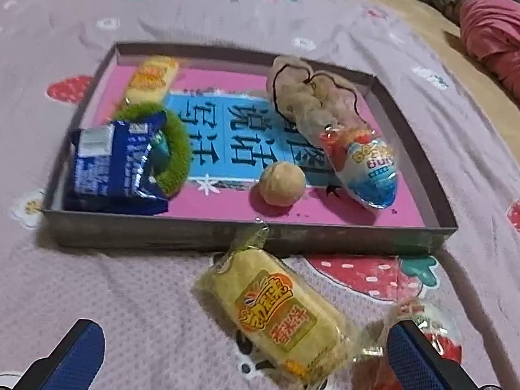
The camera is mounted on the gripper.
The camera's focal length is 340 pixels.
Input: Which way should a virtual pan shift the view, right or left, so that the blue packet at [116, 172] drifts toward the edge?
(A) right (B) left
Output: (A) right
Input: If a person described the yellow snack packet at [275, 315] as being to the left of the blue packet at [116, 172] here, did they make an error?
(A) no (B) yes
Output: (B) yes
